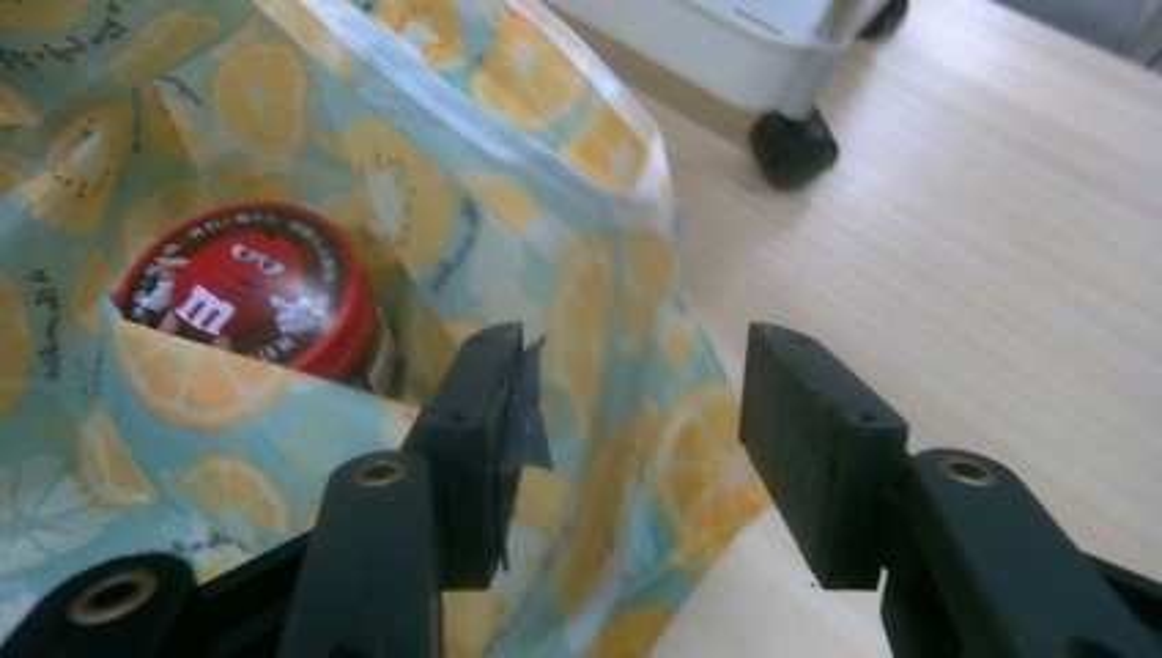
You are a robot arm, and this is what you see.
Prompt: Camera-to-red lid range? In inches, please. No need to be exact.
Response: Around 6 inches

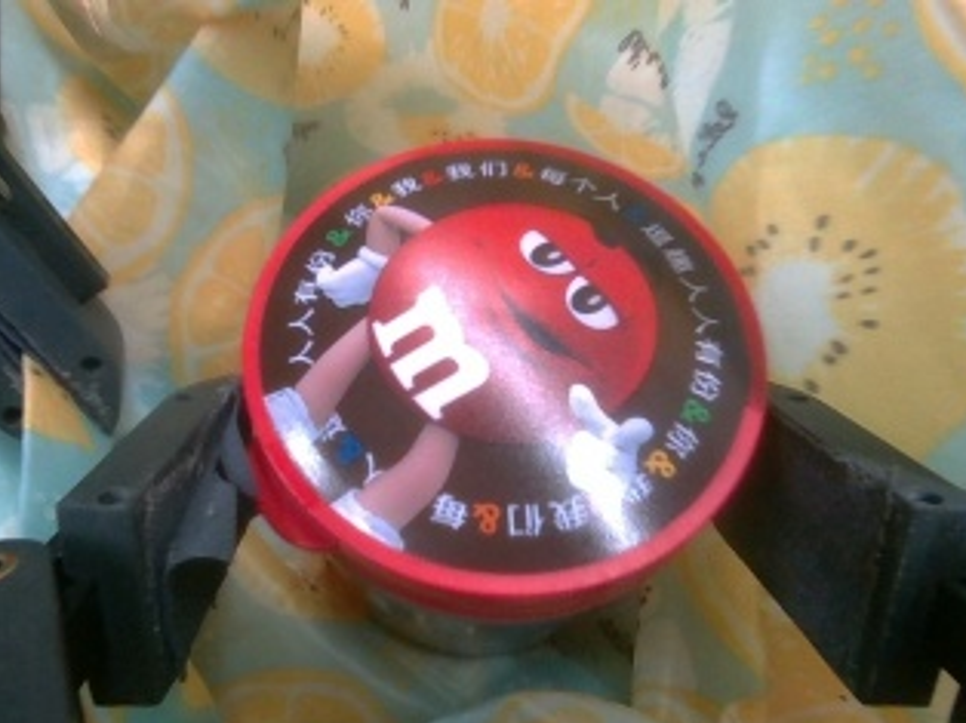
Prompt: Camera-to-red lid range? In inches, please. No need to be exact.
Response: Around 3 inches

